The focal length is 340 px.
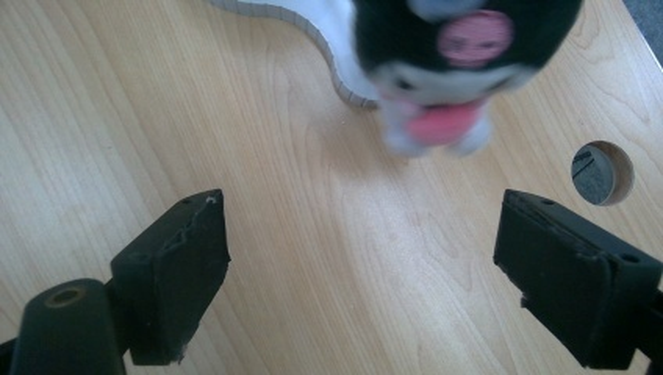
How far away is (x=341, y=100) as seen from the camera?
24.2 cm

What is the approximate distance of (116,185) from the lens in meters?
0.228

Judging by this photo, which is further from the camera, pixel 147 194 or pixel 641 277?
pixel 147 194

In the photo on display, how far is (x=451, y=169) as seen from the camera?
24.4 cm

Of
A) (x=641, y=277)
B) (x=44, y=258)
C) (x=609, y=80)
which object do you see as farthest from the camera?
(x=609, y=80)

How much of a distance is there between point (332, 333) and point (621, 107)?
0.900ft

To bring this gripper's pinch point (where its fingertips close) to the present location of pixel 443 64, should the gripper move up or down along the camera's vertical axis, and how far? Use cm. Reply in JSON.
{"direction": "up", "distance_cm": 4.8}

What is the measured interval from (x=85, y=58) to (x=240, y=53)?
10.6cm

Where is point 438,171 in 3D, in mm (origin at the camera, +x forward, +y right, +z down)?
(243, 77, -11)

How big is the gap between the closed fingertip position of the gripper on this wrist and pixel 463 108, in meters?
0.067

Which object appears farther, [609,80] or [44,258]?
[609,80]

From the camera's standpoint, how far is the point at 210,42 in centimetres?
23.9

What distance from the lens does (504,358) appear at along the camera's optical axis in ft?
0.773

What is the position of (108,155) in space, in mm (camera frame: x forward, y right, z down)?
(229, -151, -21)

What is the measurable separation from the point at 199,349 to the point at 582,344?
220mm

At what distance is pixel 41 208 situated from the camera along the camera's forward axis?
22.4 cm

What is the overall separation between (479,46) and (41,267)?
0.918ft

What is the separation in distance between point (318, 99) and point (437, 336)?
18.5 cm

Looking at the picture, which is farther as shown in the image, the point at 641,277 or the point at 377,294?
the point at 377,294

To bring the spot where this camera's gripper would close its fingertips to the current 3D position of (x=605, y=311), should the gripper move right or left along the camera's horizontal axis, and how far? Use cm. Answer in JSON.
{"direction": "right", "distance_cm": 4.2}

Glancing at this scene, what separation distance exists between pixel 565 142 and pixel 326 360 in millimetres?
234

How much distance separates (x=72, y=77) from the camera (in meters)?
0.231

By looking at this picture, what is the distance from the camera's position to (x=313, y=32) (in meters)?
0.240

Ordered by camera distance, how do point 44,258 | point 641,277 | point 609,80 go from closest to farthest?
point 641,277
point 44,258
point 609,80

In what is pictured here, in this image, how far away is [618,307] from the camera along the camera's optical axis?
6.2 cm

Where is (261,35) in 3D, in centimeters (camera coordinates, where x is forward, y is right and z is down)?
(24.2, -4.9, -10.9)

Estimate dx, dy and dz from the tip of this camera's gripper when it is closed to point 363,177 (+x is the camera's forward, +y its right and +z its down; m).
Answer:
(0.127, 0.014, -0.013)
